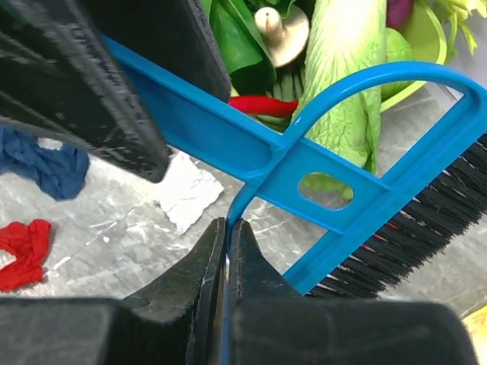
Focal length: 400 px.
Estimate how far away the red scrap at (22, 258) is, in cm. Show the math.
Actual size ≈ 6.9 cm
Opposite edges: (16, 222), (27, 285)
Apparent size = √((27 - 16)² + (285 - 222)²) = 64 px
Depth = focal length · actual size / apparent size = 400 · 6.9 / 64 = 43.1 cm
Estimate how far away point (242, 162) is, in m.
0.125
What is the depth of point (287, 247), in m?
0.467
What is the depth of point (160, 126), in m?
0.119
